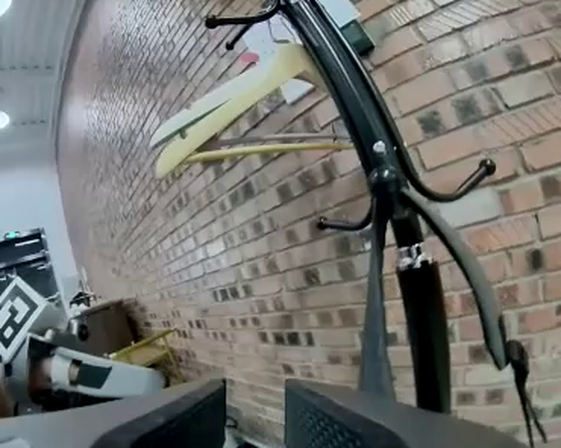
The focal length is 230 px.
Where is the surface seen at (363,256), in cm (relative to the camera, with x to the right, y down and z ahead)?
(19.1, 7.1, 51.4)

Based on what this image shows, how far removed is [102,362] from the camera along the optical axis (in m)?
0.145

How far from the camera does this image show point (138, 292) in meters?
1.419

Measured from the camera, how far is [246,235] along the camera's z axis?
2.370 ft

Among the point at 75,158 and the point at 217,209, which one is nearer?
the point at 217,209

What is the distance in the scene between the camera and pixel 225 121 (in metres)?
0.240

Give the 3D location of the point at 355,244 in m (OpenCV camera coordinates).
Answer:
(0.174, 0.044, 0.523)

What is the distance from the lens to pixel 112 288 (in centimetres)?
191.9

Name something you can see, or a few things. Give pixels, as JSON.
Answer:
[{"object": "strap", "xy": [375, 327]}]

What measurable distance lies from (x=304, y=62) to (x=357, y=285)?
1.502ft

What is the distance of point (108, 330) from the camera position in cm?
134.0

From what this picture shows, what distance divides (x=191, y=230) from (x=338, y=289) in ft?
2.082

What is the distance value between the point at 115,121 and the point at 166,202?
0.891m

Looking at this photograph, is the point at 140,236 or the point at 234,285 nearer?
the point at 234,285

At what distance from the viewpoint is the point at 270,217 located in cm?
66.0

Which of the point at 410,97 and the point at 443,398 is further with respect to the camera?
the point at 410,97

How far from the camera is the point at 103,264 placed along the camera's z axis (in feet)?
6.519

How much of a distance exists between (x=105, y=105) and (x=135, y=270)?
4.288 feet
